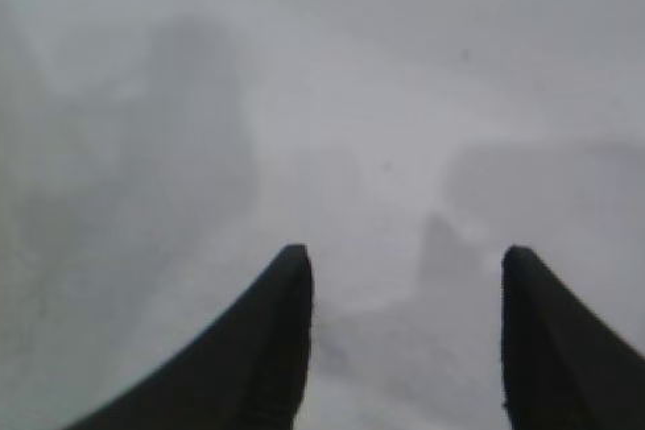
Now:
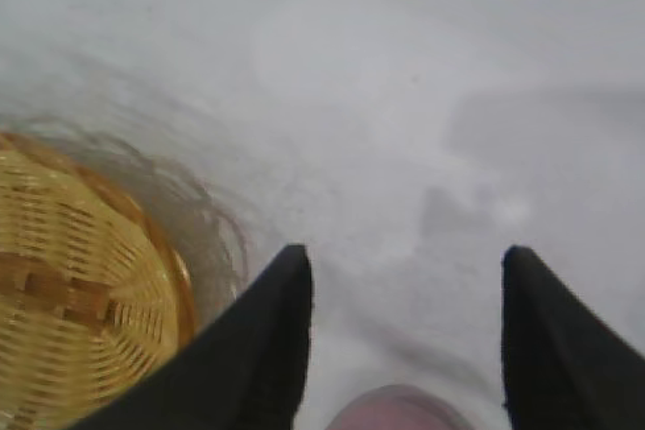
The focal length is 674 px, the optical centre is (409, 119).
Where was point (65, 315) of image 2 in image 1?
out of view
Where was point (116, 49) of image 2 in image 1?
[102, 143]
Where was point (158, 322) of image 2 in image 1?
hidden
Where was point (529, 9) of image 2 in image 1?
[500, 97]
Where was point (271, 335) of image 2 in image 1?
on the gripper
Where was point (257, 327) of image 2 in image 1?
on the gripper
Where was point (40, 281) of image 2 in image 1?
out of view
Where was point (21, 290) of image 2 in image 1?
out of view
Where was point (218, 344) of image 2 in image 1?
on the gripper
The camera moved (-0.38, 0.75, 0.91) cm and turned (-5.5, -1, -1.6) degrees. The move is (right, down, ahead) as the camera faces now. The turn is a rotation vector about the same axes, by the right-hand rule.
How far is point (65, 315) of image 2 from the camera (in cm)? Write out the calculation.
Same point in image 1: out of view, so can't triangulate
Depth ≈ 24.9 cm
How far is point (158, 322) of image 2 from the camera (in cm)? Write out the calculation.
Same point in image 1: hidden, so can't triangulate
Depth ≈ 23.2 cm
